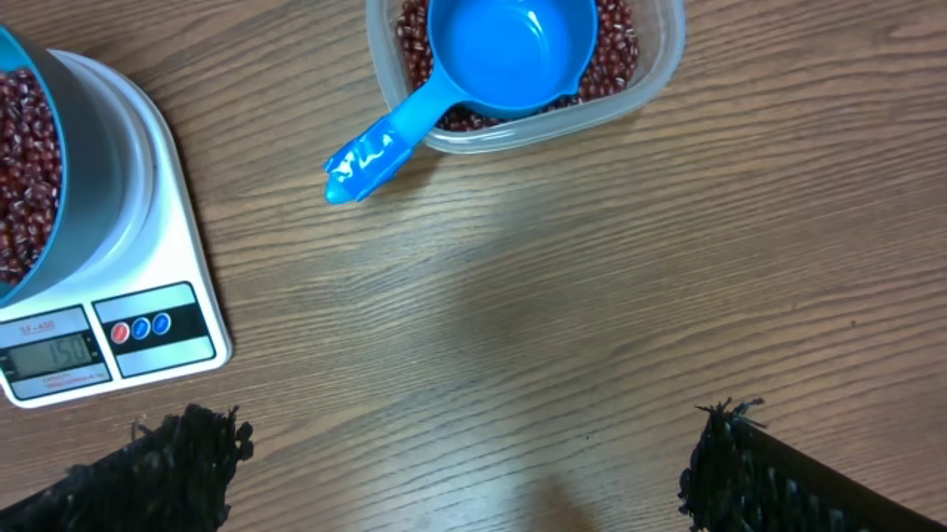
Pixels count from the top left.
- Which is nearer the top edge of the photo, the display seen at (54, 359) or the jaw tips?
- the display seen at (54, 359)
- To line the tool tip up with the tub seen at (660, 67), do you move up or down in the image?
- up
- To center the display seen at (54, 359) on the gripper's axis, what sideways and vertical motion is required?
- 277 millimeters to the left, 118 millimeters down
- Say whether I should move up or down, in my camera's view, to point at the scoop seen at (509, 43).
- up
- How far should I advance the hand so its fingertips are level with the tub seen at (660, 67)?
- around 195 millimeters
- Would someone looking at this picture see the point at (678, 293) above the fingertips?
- yes
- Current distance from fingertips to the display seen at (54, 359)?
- around 354 millimeters
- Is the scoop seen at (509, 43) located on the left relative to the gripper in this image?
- no
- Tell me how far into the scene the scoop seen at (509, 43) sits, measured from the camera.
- around 271 millimeters
